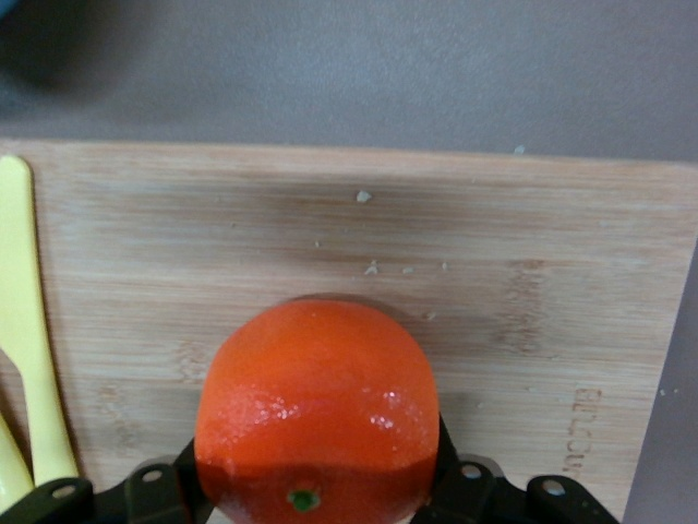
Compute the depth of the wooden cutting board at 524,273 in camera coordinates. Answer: 14.8cm.
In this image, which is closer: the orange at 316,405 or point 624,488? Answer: The orange at 316,405.
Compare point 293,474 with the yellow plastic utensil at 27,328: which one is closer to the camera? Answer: Point 293,474.
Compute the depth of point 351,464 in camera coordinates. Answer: 10.6cm.
